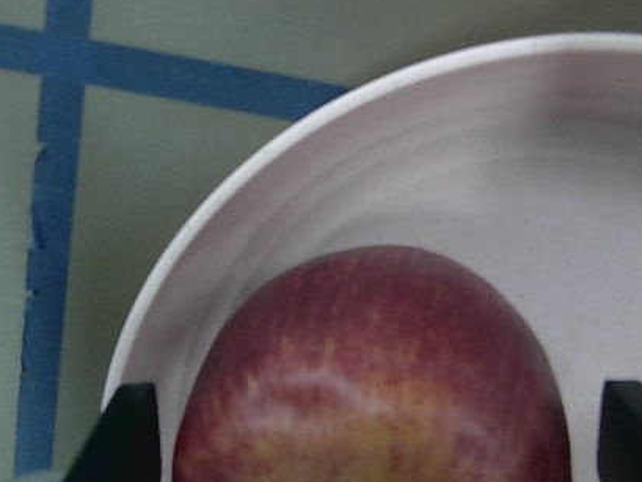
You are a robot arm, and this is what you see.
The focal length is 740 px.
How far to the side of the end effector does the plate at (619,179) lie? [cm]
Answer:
5.2 to the right
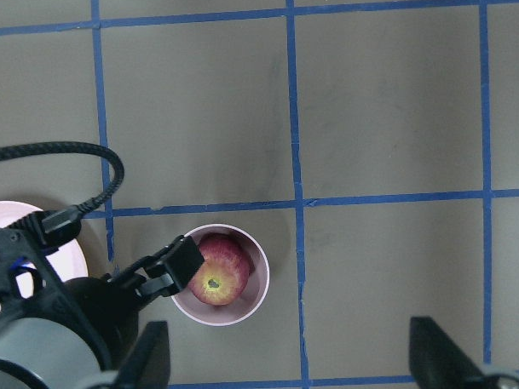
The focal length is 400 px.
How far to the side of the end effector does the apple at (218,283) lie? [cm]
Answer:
5.7 to the left
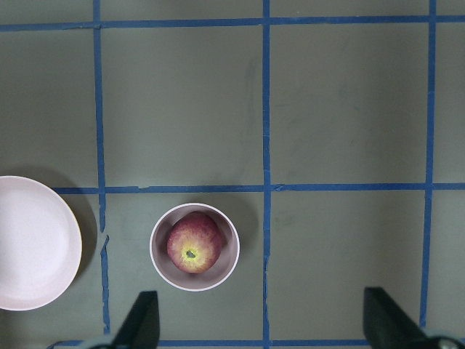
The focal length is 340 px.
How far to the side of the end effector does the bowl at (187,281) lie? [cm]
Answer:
7.8 to the left
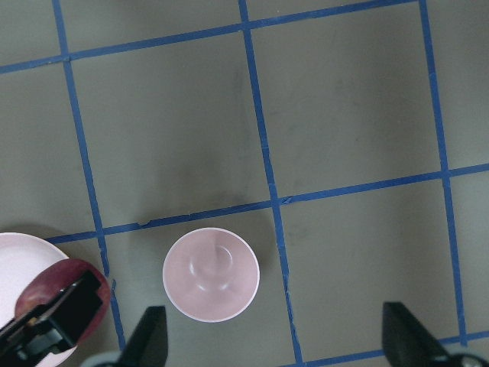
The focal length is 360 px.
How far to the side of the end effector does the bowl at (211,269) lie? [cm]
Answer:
6.3 to the left
